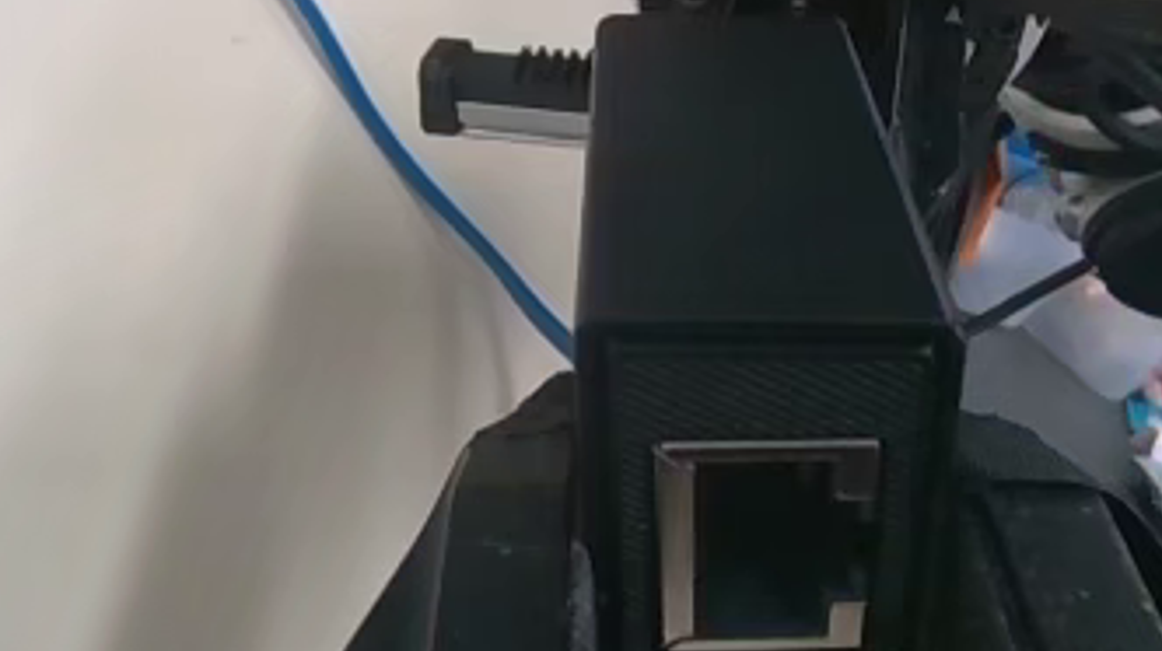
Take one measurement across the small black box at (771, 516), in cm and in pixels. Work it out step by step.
True size ≈ 2.0 cm
Opposite edges: (586, 516), (943, 516)
Size in pixels = 943 − 586 = 357 px
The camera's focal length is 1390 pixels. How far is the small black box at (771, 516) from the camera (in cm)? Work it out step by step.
Distance = focal length × true size ÷ size in pixels = 1390 × 2.0 ÷ 357 = 7.8 cm
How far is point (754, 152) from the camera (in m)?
0.092
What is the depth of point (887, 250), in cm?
7.9
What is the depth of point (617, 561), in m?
0.077
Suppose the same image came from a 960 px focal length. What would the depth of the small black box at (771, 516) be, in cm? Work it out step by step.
Distance = focal length × true size ÷ size in pixels = 960 × 2.0 ÷ 357 = 5.4 cm
